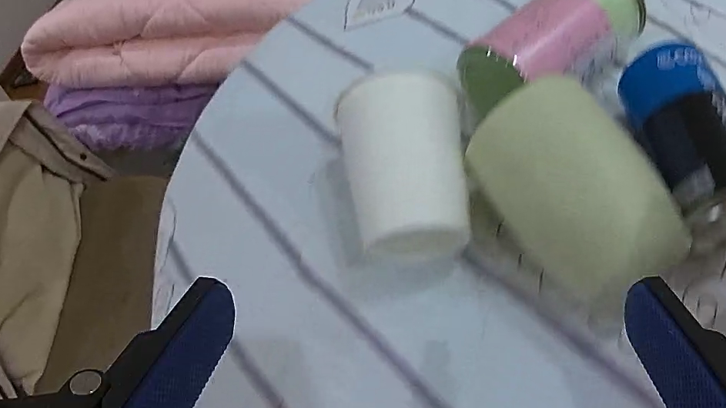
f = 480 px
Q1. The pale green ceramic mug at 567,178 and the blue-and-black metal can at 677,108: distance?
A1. about 8.4 cm

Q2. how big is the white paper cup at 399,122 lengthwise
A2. about 9.3 cm

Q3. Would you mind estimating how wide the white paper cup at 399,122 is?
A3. about 5.6 cm

